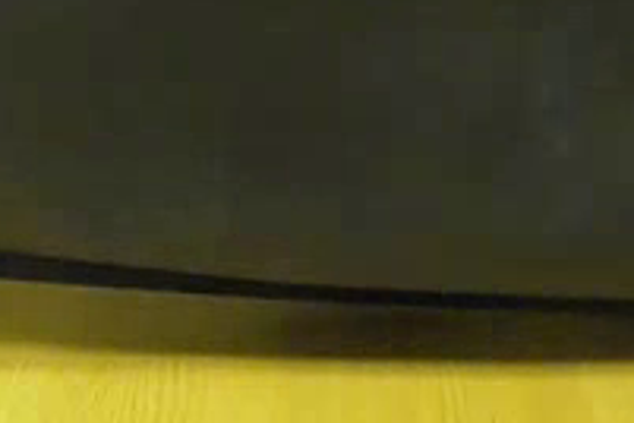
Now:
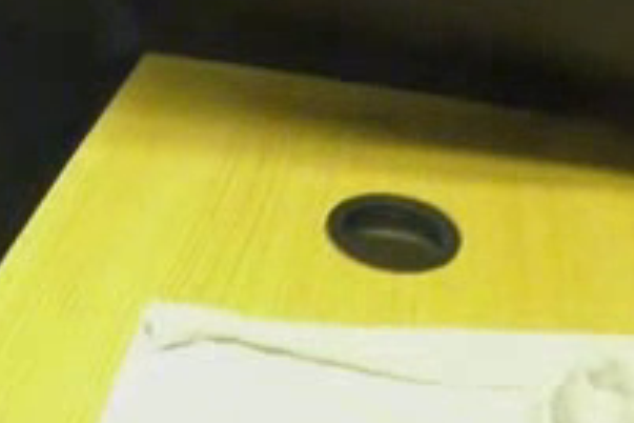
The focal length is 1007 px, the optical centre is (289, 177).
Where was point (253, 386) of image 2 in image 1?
out of view
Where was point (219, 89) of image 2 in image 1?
out of view
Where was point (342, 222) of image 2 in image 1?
out of view
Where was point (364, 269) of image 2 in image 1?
out of view
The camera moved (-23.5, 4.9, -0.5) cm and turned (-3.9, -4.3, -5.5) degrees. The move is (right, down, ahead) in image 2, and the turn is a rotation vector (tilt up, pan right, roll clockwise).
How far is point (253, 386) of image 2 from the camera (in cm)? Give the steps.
In image 1: out of view, so can't triangulate
Estimated depth ≈ 31.0 cm
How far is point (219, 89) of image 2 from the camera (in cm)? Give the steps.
In image 1: out of view, so can't triangulate
Estimated depth ≈ 49.5 cm
